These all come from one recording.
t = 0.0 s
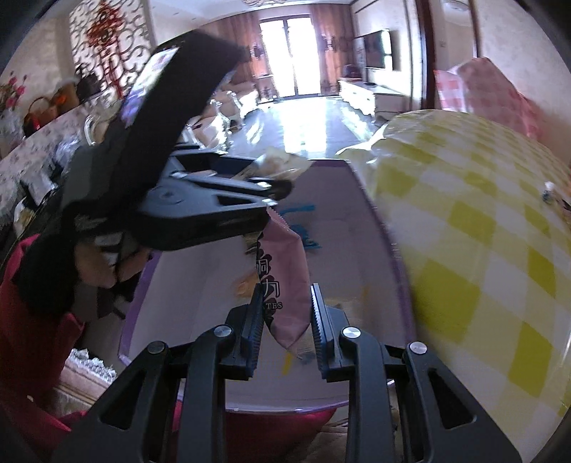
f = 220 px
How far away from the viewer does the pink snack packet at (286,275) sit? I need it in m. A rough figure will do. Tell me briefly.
Depth: 0.11 m.
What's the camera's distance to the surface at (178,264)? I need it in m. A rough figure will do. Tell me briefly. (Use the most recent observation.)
0.28 m, roughly.
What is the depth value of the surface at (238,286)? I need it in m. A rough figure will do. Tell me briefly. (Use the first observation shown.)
Estimated at 0.31 m.
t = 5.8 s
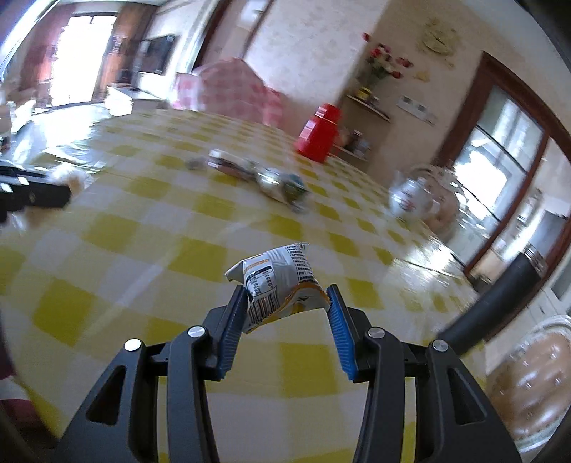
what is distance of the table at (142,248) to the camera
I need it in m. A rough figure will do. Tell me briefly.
0.19 m.
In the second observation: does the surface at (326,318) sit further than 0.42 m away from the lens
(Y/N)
N.
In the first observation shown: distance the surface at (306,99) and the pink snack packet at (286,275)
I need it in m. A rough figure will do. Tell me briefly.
They're about 5.14 m apart.
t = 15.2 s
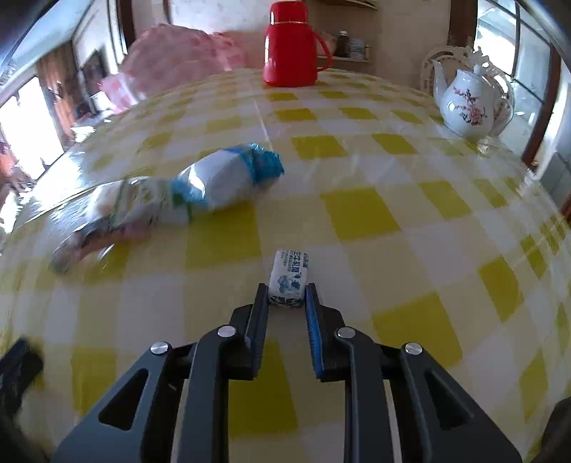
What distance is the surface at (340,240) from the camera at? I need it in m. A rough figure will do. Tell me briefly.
Looks like 0.15 m.
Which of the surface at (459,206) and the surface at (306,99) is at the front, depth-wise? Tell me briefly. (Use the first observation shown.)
The surface at (459,206), by the look of it.
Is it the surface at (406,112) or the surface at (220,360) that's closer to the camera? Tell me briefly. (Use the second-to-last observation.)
The surface at (220,360), by the look of it.
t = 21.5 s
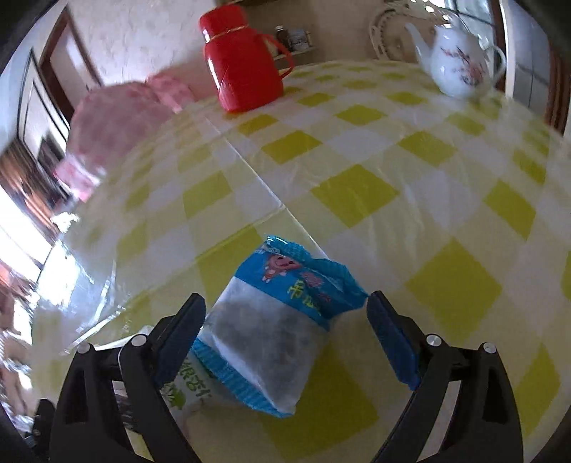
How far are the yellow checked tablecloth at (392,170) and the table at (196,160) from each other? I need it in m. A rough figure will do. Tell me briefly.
approx 0.26 m
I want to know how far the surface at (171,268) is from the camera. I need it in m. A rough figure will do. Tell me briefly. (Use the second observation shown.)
The depth is 0.19 m.
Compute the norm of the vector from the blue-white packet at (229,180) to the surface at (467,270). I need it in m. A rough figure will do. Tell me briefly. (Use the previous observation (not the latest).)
Roughly 0.20 m.
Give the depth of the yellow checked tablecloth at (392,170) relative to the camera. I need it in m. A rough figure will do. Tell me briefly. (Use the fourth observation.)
It's about 0.17 m away.
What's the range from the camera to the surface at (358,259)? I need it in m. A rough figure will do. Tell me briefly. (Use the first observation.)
The depth is 0.30 m.
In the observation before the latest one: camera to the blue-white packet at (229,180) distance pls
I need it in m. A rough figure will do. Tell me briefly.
Estimated at 0.15 m.
